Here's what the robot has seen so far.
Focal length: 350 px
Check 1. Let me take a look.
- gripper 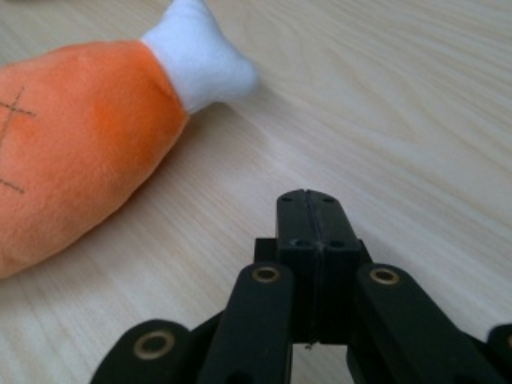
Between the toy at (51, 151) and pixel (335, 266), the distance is 97 mm.
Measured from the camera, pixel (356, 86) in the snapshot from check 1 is 169 mm away.
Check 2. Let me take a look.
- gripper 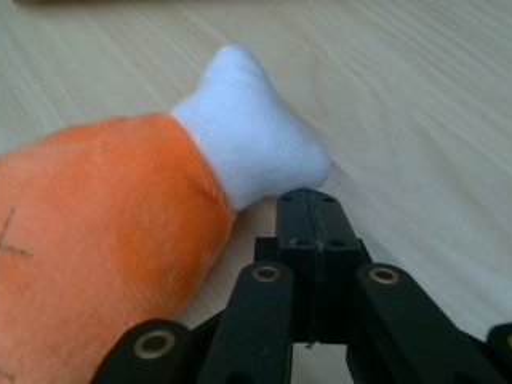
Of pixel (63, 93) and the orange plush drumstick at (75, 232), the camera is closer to the orange plush drumstick at (75, 232).
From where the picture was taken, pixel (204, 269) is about 106 mm away.
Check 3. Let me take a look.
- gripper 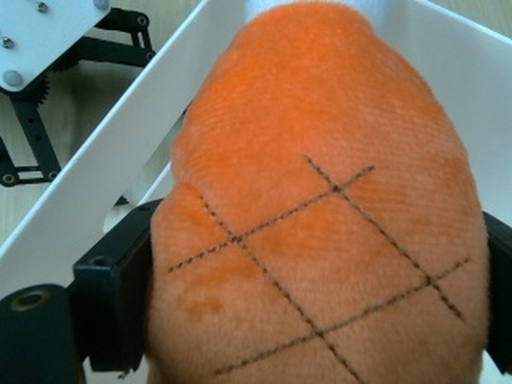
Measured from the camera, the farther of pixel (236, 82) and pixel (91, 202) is pixel (91, 202).
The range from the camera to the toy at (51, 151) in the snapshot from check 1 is 115 mm.
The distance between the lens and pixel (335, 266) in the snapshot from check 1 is 75 mm.
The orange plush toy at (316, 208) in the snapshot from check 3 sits 56 mm from the camera.
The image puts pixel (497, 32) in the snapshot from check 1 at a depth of 176 mm.
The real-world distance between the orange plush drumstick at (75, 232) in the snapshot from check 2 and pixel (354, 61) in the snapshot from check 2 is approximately 133 mm.
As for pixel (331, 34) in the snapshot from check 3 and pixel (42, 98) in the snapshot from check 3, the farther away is pixel (42, 98) in the snapshot from check 3.
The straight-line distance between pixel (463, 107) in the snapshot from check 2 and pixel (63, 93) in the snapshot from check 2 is 178 mm.
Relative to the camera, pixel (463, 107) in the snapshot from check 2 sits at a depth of 143 mm.
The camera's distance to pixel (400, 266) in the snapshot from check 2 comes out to 119 mm.
